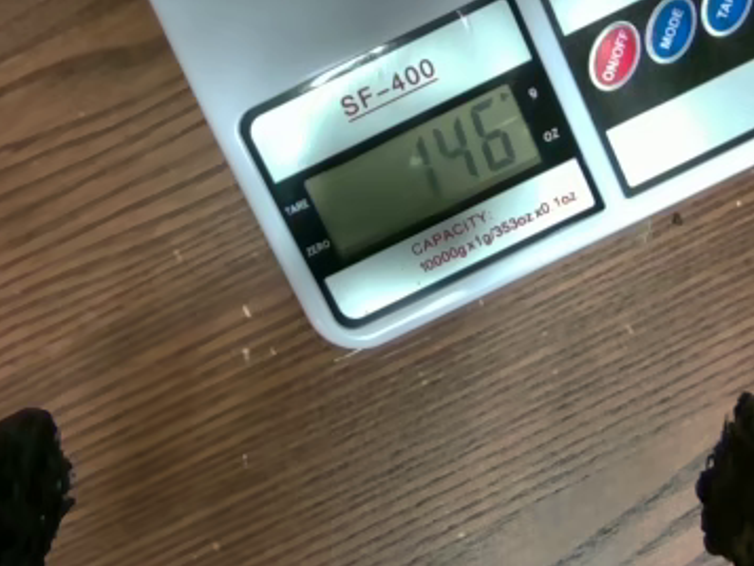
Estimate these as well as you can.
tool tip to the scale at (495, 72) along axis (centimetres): 8
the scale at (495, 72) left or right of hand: right
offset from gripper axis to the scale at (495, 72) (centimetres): 2 right / 3 up
